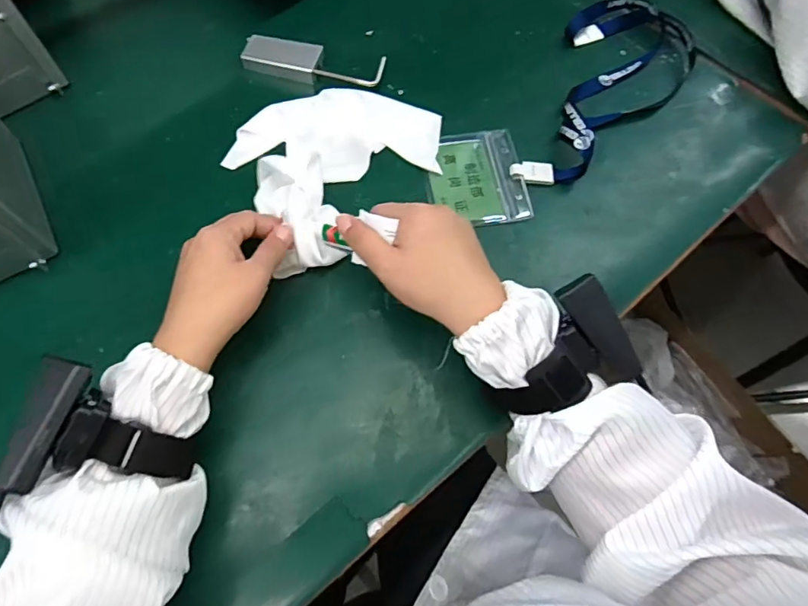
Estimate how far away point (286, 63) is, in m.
0.516
